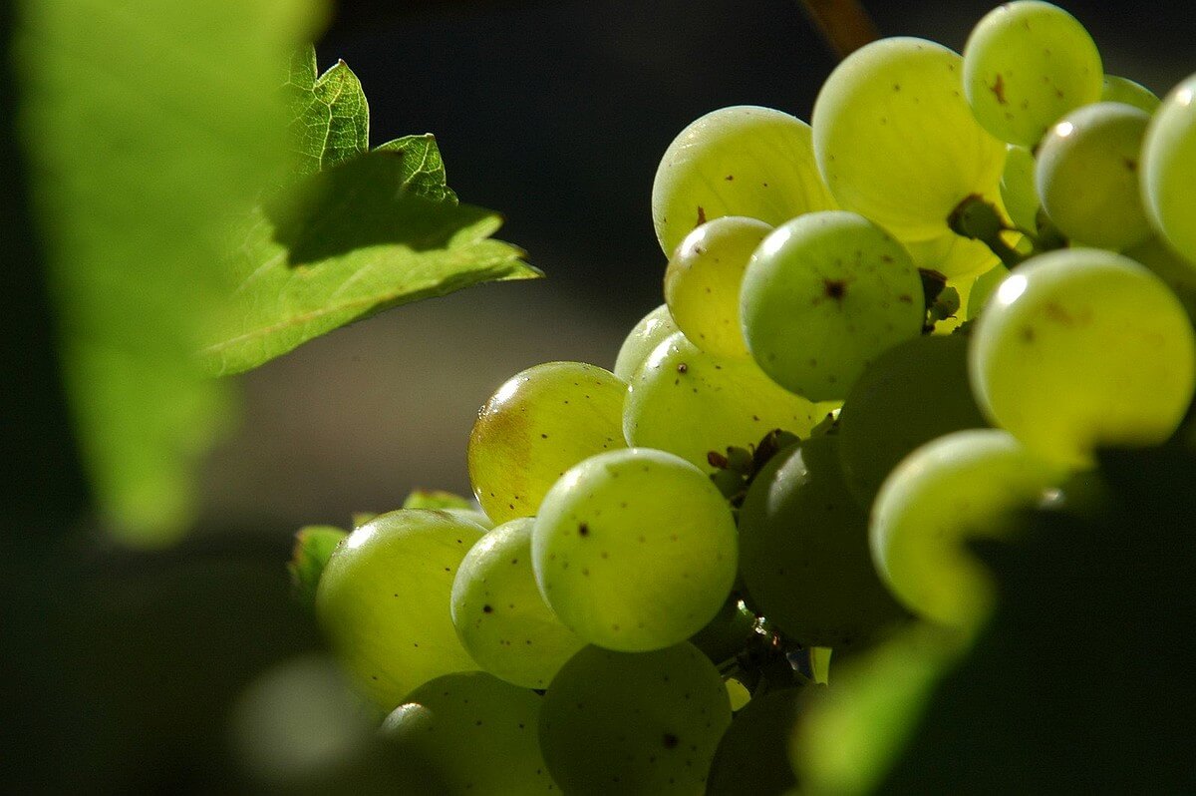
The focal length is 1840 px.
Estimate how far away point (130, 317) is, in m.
0.079
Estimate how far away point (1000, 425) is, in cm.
10.5
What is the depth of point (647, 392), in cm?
14.1
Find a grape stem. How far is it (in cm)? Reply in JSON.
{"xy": [983, 227], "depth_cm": 13.8}
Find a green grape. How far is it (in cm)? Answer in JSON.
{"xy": [811, 551], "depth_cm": 12.3}
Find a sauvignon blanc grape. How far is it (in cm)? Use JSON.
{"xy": [634, 549], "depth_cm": 12.4}
